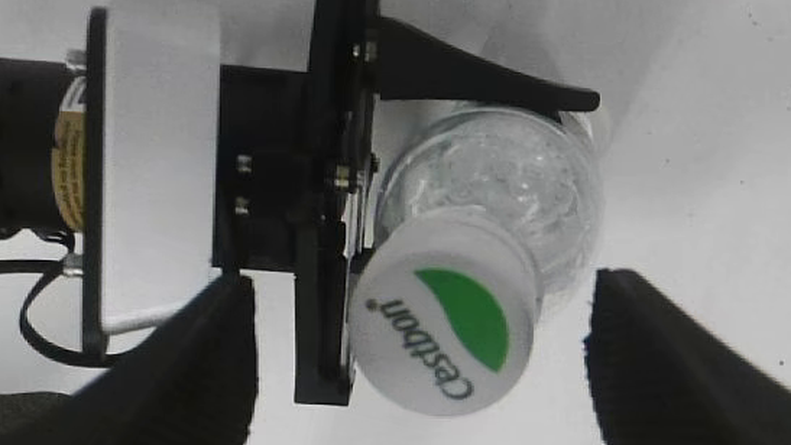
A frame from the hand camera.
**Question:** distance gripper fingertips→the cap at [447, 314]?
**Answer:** approx. 15 millimetres

